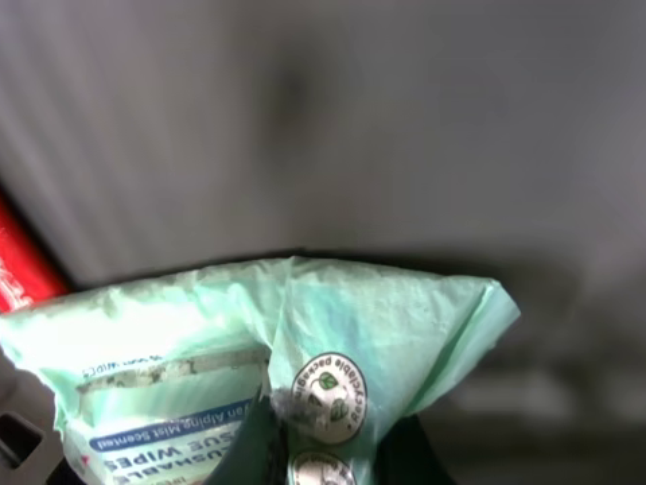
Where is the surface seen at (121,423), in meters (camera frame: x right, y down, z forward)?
(-0.048, 0.043, 0.105)

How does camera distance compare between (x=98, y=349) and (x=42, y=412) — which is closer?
(x=98, y=349)

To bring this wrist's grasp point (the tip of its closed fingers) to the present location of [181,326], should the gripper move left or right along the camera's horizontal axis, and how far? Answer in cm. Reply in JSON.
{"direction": "left", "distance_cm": 3.6}

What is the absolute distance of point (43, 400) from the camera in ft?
0.50

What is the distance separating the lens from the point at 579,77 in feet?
0.21

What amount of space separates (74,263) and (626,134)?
130mm

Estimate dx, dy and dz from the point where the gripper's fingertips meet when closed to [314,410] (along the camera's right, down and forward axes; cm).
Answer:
(-0.4, -0.5, -2.1)

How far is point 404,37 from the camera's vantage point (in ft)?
0.22

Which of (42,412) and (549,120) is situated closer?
(549,120)

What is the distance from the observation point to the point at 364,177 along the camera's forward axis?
8.3cm

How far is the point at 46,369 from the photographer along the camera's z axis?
111 millimetres

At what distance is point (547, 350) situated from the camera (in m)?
0.09

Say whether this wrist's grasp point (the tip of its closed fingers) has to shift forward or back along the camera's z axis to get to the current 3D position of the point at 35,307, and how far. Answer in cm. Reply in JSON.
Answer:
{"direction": "forward", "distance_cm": 1.9}

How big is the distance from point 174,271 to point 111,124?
0.125 feet

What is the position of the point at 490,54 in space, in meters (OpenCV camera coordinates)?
(0.026, -0.029, 0.066)

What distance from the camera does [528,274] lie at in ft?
0.27

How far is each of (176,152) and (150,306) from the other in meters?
0.04

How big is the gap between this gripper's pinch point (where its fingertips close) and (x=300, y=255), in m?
0.03

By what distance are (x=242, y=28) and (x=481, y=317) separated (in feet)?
0.22

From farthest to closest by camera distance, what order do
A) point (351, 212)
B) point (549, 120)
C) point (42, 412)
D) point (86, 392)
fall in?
point (42, 412) > point (86, 392) > point (351, 212) > point (549, 120)

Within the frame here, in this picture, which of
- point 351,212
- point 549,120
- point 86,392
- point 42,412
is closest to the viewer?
point 549,120

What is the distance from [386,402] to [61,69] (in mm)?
91

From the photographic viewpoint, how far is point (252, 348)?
10.3 centimetres

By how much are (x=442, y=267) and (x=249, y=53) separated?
0.06 m

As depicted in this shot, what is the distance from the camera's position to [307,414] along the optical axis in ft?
0.24

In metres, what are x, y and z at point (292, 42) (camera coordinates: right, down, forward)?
(-0.005, -0.034, 0.074)
